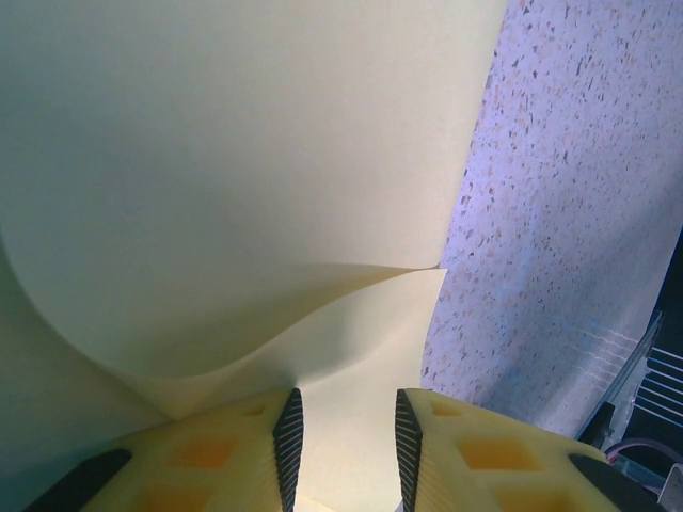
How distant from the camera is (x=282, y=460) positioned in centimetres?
7.4

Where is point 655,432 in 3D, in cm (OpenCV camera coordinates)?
(47.2, 26.6, 61.7)

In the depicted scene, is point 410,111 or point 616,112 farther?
point 616,112

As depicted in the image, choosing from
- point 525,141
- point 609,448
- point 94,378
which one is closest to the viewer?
point 94,378

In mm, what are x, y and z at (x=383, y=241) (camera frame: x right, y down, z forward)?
(10, -3, 101)

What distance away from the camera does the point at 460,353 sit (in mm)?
149

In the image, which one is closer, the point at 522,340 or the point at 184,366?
the point at 184,366

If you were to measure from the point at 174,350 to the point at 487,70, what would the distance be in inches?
3.93

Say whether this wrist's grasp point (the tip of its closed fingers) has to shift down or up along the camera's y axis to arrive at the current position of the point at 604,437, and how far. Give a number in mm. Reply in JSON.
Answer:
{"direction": "down", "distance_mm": 169}

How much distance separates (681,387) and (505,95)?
0.681 meters

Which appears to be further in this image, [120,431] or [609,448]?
[609,448]

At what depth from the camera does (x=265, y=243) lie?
0.078 meters

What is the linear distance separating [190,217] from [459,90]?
0.074 m

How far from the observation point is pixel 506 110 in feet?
0.394

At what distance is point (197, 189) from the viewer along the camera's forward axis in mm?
66

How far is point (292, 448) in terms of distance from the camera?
0.282ft

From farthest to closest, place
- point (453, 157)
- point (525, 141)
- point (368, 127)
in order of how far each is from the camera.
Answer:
point (525, 141), point (453, 157), point (368, 127)

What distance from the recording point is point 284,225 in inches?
3.13

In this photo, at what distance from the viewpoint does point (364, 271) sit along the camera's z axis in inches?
3.93

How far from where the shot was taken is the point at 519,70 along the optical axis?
0.119 m

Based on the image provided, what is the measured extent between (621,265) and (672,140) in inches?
3.70

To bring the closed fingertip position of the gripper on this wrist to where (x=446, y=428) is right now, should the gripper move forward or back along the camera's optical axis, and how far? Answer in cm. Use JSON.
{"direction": "back", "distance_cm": 2.4}

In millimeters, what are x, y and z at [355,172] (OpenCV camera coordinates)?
(3, -18, 88)

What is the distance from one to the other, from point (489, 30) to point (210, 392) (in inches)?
4.16

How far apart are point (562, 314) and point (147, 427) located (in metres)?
0.220

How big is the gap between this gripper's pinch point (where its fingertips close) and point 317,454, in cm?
2.7

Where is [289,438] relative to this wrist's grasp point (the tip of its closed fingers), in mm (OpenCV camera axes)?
(-11, 1, -13)
